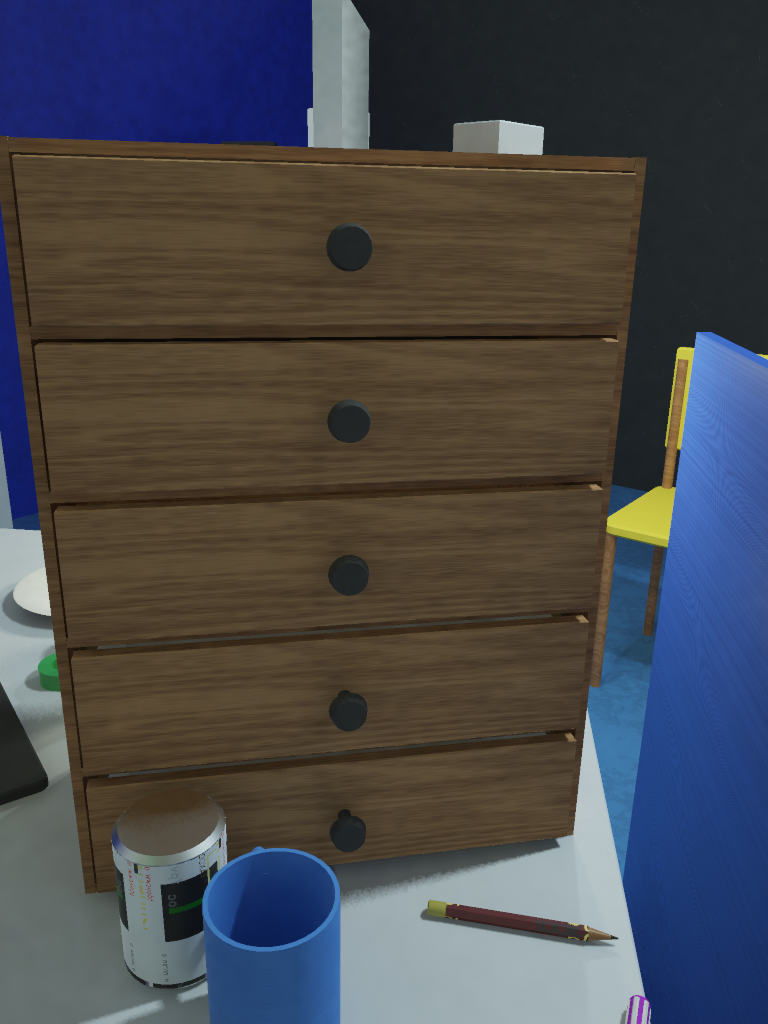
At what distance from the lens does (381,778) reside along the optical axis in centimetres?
64.9

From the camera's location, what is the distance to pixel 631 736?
202.0 cm

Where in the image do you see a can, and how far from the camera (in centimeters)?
(167,883), 53.4 centimeters

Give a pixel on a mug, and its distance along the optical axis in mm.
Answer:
(273, 916), 561 mm

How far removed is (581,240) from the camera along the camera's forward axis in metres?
0.543

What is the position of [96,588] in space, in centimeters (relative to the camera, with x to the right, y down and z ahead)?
(-19.0, 5.1, 55.8)

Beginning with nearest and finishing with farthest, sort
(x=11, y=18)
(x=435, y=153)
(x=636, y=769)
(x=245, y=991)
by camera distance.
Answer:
(x=245, y=991) < (x=435, y=153) < (x=636, y=769) < (x=11, y=18)

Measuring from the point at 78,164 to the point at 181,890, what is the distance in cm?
44.4

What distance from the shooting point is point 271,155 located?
1.653 feet

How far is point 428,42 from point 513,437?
13.287ft

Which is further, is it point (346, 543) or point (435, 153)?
point (346, 543)

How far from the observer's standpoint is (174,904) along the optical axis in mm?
541

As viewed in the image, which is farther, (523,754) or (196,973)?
(523,754)

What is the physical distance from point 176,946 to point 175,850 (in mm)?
70

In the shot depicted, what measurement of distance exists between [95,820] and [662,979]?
0.925 meters

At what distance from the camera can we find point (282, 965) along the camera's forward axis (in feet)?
1.555

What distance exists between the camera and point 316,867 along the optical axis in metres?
0.537

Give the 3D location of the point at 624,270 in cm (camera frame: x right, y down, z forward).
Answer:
(15.8, -15.9, 55.5)

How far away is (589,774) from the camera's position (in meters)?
0.797
